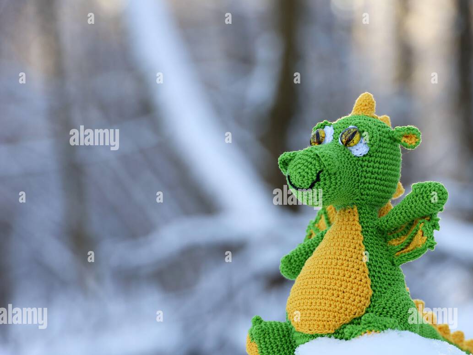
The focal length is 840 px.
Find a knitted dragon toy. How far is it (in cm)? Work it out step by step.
Position in the image: (353, 241)
Opposite edges: (334, 336), (372, 97)
Apparent size = sqrt((372 - 334)**2 + (336 - 97)**2) = 242 px
Actual size ~ 20.8 cm
Distance = focal length * actual size / apparent size = 840 * 20.8 / 242 = 72.2 cm
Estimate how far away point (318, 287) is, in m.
0.708
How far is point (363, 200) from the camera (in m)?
0.740
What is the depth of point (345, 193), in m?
0.722
